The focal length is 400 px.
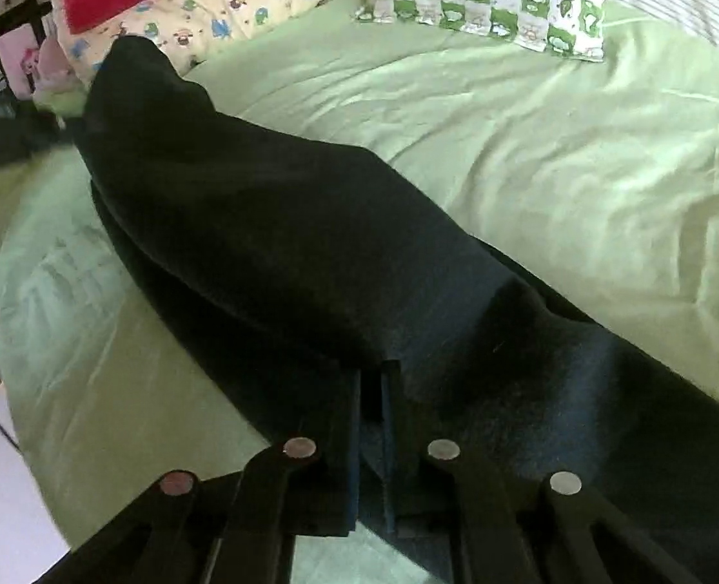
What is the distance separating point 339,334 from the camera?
13.4 centimetres

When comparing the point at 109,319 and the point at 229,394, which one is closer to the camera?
the point at 229,394

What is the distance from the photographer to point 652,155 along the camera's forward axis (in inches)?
9.74

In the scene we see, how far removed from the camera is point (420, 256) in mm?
152

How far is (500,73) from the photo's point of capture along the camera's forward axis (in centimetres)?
33.6

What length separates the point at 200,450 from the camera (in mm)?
151

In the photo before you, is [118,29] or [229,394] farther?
[118,29]

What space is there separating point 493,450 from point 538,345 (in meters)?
0.04

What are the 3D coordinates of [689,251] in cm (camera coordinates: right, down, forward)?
(21.0, -2.2, 18.9)

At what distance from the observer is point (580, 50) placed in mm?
329

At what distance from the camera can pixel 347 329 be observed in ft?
0.43

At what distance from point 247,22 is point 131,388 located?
532 millimetres

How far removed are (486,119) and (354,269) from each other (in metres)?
0.22

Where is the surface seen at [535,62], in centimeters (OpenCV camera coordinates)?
(18.7, -24.2, 34.0)

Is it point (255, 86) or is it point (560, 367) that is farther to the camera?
point (255, 86)

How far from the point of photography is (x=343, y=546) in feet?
0.43

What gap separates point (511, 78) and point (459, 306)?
0.30 m
